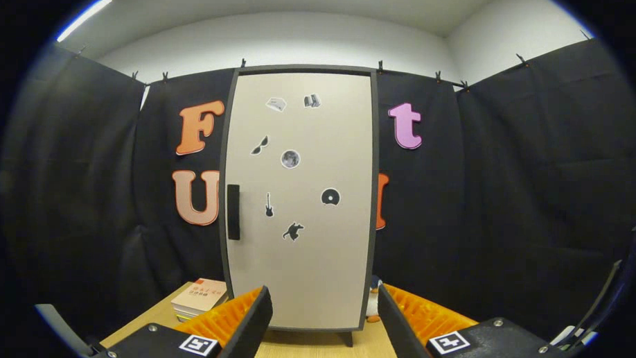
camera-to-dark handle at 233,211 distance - 47.3 centimetres.
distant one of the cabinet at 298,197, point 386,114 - Point 386,114.
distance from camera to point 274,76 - 52.9 centimetres.
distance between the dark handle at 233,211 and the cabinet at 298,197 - 15.0 centimetres.
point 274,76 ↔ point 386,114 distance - 74.6 centimetres.
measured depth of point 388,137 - 109.5 centimetres.
